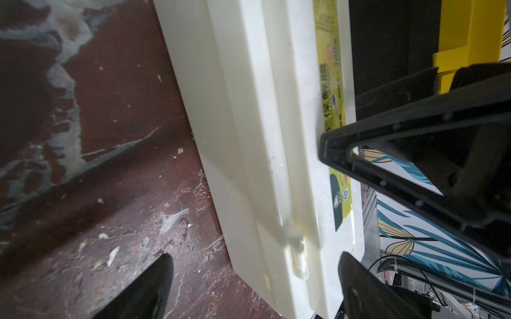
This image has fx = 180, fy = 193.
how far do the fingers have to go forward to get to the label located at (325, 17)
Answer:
5.8 centimeters.
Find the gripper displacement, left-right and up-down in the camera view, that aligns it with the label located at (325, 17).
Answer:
Right by 3.9 centimeters and up by 10.9 centimeters.
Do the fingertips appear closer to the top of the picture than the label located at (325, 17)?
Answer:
No.
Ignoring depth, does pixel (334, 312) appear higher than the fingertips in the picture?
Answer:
No.
